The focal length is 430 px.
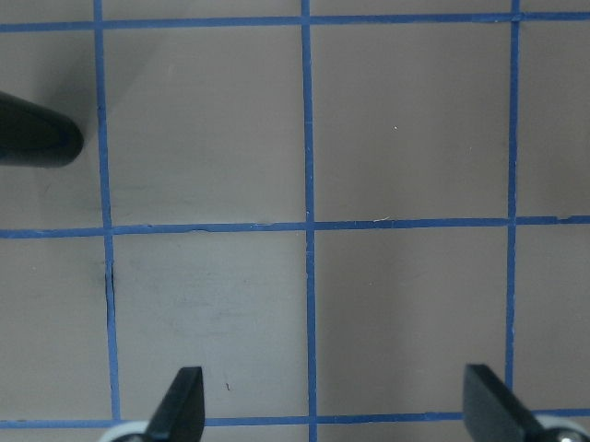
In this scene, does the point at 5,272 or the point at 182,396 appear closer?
the point at 182,396

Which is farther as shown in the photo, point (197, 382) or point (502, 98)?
point (502, 98)

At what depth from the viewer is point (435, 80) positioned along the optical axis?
498 mm

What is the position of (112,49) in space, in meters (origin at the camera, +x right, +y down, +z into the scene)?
(-0.217, -0.199, 0.495)

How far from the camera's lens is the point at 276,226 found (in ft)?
1.668

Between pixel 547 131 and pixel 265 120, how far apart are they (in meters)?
0.333

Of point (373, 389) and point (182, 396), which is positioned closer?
point (182, 396)

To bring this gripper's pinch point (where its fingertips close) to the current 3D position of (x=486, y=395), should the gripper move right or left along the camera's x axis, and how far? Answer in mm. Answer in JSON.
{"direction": "right", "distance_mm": 45}

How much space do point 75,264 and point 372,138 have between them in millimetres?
386

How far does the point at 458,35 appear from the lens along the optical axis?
495 millimetres

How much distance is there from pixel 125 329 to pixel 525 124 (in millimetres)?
536

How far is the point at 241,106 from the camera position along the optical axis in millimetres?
499

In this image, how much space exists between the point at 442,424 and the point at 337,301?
20.0 cm

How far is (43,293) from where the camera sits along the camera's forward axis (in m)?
0.513

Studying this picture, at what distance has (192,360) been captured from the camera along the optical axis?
1.701ft

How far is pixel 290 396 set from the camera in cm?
52.1

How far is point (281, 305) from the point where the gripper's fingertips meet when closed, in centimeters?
35.8

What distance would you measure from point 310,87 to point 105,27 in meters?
0.248

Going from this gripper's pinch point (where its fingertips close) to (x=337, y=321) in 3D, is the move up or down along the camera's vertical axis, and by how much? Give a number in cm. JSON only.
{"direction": "down", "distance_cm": 6.5}

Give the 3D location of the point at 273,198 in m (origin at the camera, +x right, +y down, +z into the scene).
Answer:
(-0.031, -0.026, 0.506)

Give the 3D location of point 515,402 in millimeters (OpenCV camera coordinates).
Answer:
(60, 51, 118)

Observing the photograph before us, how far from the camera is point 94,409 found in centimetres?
52.2

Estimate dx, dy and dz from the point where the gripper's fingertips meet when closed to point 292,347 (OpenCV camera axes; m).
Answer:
(-0.020, 0.096, 0.357)

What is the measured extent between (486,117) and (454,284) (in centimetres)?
20.1

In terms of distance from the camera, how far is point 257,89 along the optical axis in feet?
1.635
